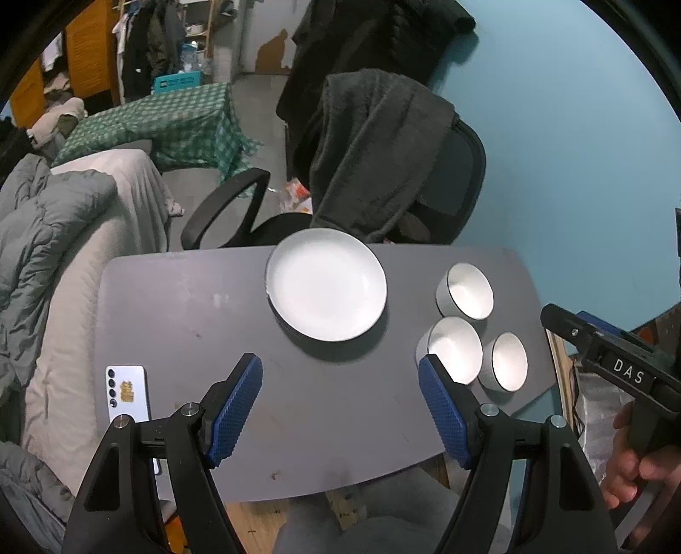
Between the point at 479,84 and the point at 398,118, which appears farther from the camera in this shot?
the point at 479,84

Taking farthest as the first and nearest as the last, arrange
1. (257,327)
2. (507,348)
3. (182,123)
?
1. (182,123)
2. (507,348)
3. (257,327)

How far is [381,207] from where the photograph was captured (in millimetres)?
604

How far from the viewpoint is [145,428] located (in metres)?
0.061

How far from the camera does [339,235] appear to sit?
1.272ft

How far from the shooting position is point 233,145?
1.172 meters

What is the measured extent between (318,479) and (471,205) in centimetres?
57.0

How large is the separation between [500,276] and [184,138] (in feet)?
4.991

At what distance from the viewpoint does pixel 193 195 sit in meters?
1.166

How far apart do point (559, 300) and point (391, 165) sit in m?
0.531

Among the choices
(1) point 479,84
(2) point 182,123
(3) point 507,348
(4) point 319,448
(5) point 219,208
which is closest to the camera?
(4) point 319,448

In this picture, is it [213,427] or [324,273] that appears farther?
[324,273]

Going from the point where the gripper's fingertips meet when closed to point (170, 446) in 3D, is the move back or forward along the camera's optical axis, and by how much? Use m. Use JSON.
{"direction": "back", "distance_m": 0.076}

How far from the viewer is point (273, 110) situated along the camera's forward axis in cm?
167.0

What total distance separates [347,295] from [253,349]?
6.13 inches

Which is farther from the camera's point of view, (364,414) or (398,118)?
(398,118)

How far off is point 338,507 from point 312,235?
1.041 metres

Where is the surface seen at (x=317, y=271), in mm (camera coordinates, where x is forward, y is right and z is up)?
(383, -32, 24)

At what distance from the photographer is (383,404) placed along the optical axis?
347mm

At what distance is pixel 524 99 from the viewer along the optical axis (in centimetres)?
43.6

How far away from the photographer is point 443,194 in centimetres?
53.0

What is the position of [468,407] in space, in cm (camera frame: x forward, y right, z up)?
(7.5, 4.4, -4.1)

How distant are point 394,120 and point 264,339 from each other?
0.481 metres

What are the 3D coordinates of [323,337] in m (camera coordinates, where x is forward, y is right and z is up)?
(0.324, -0.020, -0.062)

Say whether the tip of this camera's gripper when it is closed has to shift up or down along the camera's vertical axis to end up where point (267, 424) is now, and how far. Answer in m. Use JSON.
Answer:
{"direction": "down", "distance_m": 0.141}

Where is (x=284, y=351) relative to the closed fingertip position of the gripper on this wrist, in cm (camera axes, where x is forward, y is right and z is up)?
(21.3, -7.4, -5.2)

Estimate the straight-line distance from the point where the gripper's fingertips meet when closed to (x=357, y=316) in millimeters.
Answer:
238
